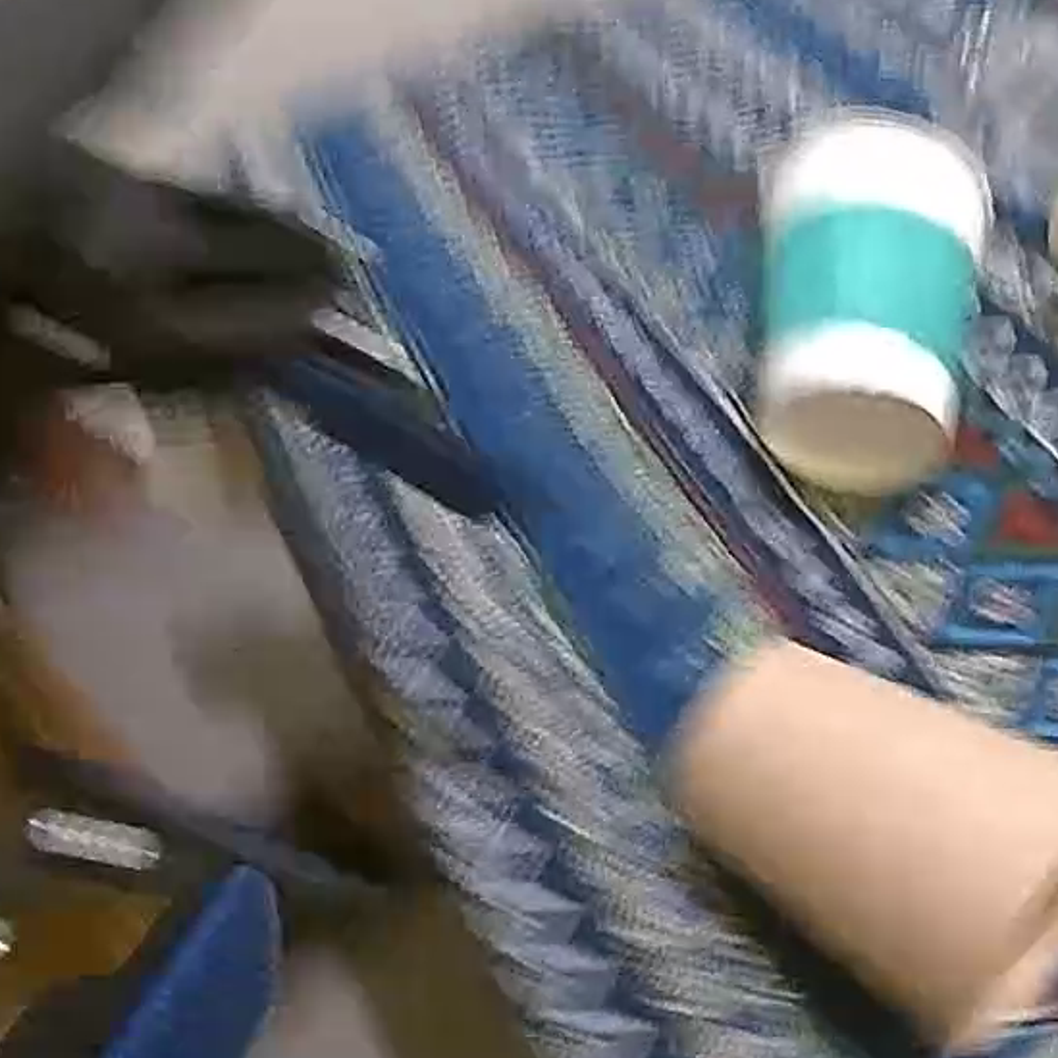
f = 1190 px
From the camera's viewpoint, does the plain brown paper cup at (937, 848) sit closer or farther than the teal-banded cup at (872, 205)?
closer
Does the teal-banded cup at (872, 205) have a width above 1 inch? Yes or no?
yes
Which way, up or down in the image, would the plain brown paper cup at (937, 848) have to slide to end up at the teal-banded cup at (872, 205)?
up
